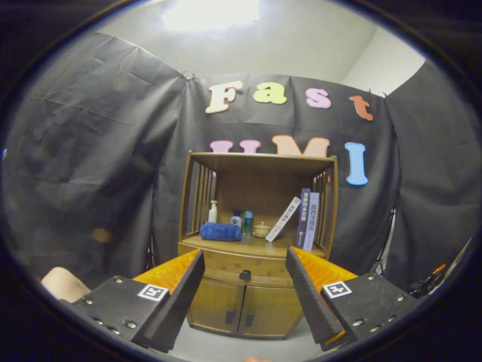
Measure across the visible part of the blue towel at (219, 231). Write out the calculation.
Real size ≈ 16.8 cm
Opposite edges: (200, 230), (241, 233)
Apparent size = √((241 - 200)² + (233 - 230)²) = 41 px
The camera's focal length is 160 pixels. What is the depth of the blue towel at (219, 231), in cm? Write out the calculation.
Depth = focal length · real size / apparent size = 160 · 16.8 / 41 = 65.6 cm
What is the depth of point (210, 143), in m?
1.026
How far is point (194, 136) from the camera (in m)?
1.025
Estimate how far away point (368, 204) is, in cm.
82.5
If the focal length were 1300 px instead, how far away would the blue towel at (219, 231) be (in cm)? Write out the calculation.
Depth = focal length · real size / apparent size = 1300 · 16.8 / 41 = 532.7 cm
